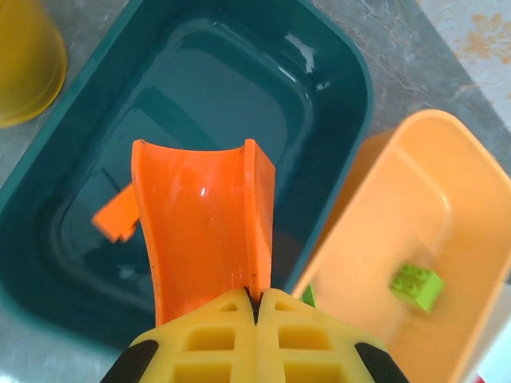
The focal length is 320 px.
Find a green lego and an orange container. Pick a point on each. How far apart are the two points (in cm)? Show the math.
Green lego: at (416, 285), depth ≈ 28.0 cm
Orange container: at (425, 199), depth ≈ 31.5 cm
Difference in the image plane ≈ 8.1 cm
Depth difference = 31.5 - 28.0 = 3.5 cm
Total distance = √(difference in the image plane² + depth difference²) = √(8.1² + 3.5²) = 8.8 cm
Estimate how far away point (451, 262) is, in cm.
29.9
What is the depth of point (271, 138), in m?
0.262
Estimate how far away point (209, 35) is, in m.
0.243
